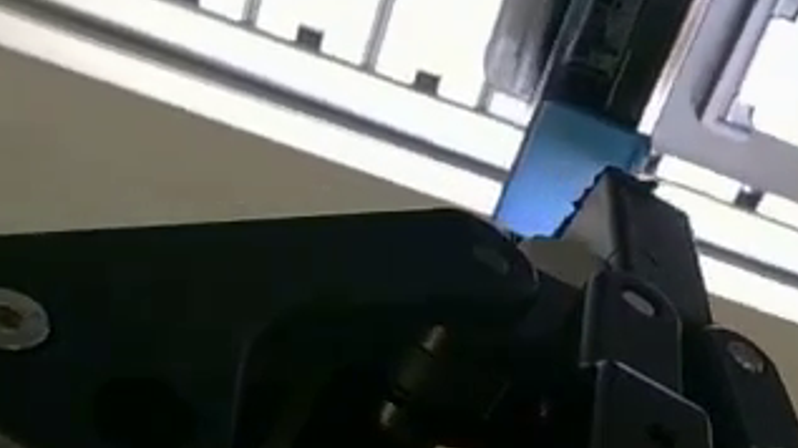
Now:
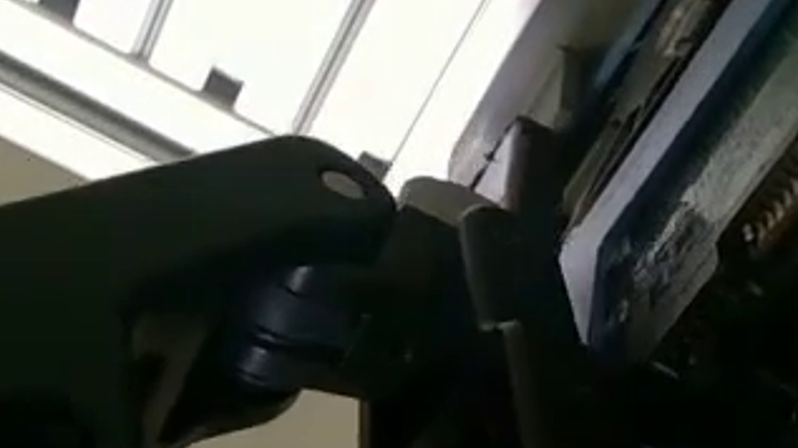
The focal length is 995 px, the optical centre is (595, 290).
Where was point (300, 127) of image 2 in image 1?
[370, 56]
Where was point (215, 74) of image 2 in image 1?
[302, 29]
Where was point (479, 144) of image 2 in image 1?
[505, 43]
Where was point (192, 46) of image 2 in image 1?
[283, 7]
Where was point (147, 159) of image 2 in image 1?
[263, 100]
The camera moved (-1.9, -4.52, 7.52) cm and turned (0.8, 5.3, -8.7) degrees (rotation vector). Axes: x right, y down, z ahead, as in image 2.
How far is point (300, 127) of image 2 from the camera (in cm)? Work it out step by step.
Same point in image 1: (370, 56)
Lens distortion: small
Corrected for the turn = (370, 56) rotated by (-0.8, -5.3, 8.7) degrees = (310, 26)
Parallax in y = 26 − 127 = -101 px
Pixels from centre = 26 − 290 = -264 px
Depth = (focal length × move down − pixels from centre × move ahead) / parallax = (995 × (-4.52) − (-264) × 7.52) / (-101) = (-4497.4 − (-1985.28)) / (-101) = -2512.12 / (-101) = 24.9 cm
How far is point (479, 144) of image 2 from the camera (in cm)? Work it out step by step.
Same point in image 1: (505, 43)
Lens distortion: small
Corrected for the turn = (505, 43) rotated by (-0.8, -5.3, 8.7) degrees = (450, 37)
Parallax in y = 37 − 144 = -107 px
Pixels from centre = 37 − 290 = -253 px
Depth = (focal length × move down − pixels from centre × move ahead) / parallax = (995 × (-4.52) − (-253) × 7.52) / (-107) = (-4497.4 − (-1902.56)) / (-107) = -2594.84 / (-107) = 24.3 cm
